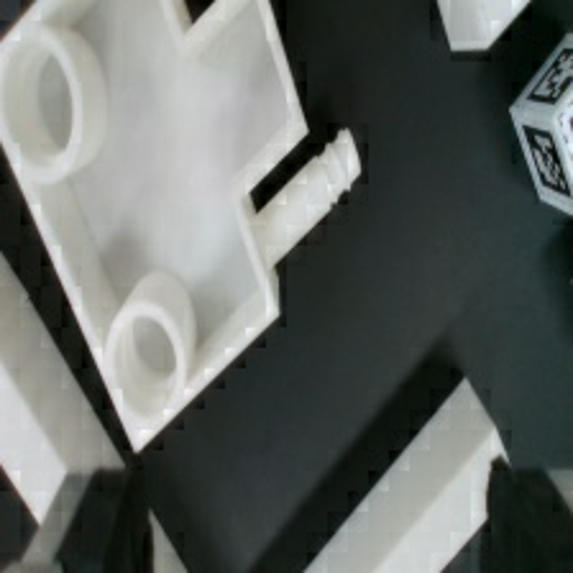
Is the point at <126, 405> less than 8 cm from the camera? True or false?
false
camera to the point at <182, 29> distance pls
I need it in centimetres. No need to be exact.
15 cm
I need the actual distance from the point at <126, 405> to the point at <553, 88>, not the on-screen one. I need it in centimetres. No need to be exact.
19 cm
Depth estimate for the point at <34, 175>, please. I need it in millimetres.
153 mm
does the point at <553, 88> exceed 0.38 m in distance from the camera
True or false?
false
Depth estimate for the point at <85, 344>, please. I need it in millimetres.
194 mm
